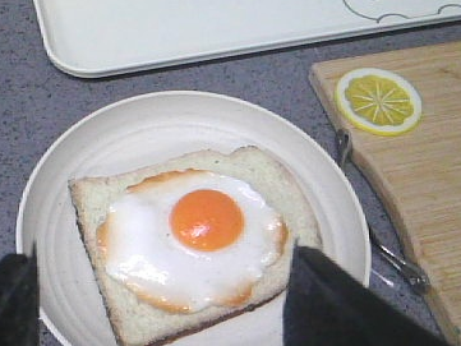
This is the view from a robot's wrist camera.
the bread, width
I'd put it at 5.2 inches.
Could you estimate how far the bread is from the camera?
About 12.7 inches from the camera.
